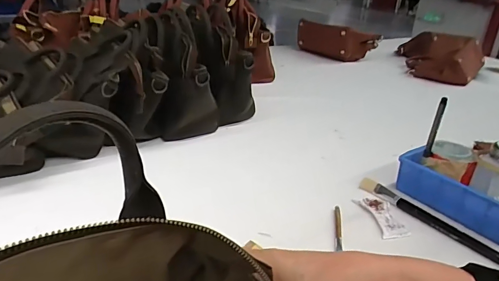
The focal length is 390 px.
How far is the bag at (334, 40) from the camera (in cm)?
154.8
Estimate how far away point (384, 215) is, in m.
0.594
